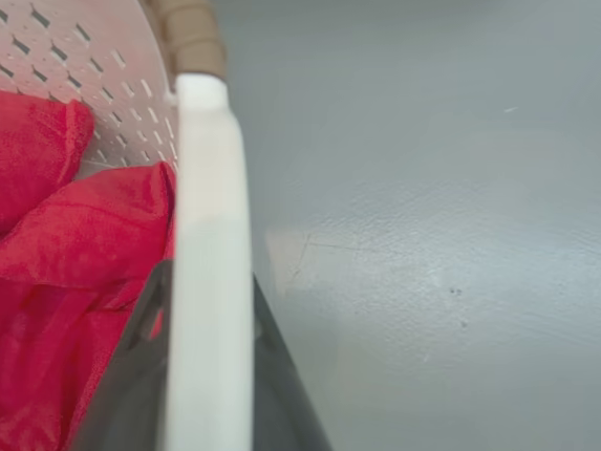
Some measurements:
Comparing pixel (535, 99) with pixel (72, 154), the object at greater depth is pixel (535, 99).
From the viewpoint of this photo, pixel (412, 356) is 0.203 m away.
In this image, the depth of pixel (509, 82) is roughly 0.214 m.
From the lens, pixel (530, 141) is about 0.212 m away.
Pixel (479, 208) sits 0.210 m from the camera.
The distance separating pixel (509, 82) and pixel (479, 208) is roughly 0.049 m.
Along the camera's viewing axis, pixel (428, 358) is 0.204 m out.
